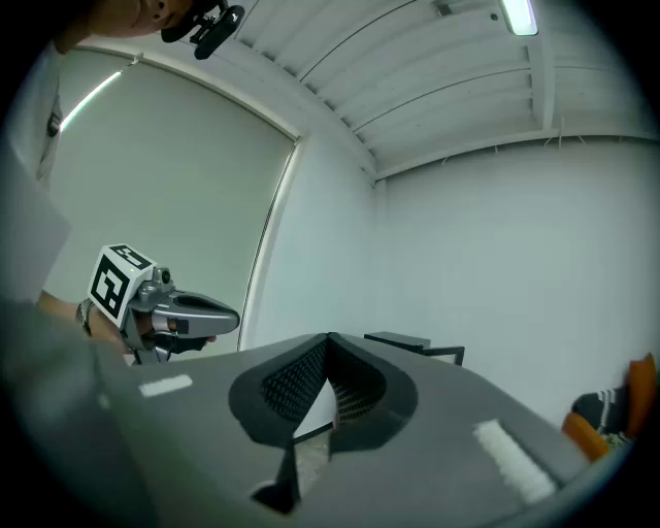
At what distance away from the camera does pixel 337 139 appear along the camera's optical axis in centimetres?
131.1

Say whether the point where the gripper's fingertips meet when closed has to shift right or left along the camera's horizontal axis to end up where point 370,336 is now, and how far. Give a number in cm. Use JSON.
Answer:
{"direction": "right", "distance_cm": 27.7}

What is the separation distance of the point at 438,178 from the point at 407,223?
57.9 cm

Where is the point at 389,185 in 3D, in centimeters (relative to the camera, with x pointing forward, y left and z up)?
(168.5, -70.4, 90.5)

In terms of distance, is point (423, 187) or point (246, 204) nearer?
point (246, 204)

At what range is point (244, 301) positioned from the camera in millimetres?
892

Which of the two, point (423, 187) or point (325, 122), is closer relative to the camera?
point (325, 122)

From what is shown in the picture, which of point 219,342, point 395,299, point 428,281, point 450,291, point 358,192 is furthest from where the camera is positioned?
point 358,192

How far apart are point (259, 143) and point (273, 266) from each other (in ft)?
3.18

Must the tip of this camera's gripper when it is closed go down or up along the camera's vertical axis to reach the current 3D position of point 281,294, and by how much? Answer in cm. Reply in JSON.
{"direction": "down", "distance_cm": 14.3}

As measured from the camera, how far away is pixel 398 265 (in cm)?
138.0

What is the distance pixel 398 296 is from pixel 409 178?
1278mm

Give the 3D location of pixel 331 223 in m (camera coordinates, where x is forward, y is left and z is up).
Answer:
(1.217, -0.011, 0.301)

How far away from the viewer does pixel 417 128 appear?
1.12 meters

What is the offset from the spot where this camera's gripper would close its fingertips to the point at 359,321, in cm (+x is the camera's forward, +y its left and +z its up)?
(129.1, -28.2, -51.2)

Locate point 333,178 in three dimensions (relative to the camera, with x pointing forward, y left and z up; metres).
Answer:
(1.264, -0.030, 0.715)

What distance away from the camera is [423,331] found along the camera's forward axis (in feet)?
3.53

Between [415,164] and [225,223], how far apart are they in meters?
1.82

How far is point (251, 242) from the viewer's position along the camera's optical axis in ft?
3.09

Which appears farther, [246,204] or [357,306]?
[357,306]

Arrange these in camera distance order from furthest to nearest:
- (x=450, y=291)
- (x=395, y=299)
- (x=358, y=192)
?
(x=358, y=192), (x=395, y=299), (x=450, y=291)

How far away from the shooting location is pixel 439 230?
1.19 m

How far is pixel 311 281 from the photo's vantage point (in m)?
1.05

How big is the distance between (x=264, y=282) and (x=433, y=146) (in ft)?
6.33

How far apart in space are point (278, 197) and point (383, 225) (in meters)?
1.07

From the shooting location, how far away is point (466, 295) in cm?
93.1

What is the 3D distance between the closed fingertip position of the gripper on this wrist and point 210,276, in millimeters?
959
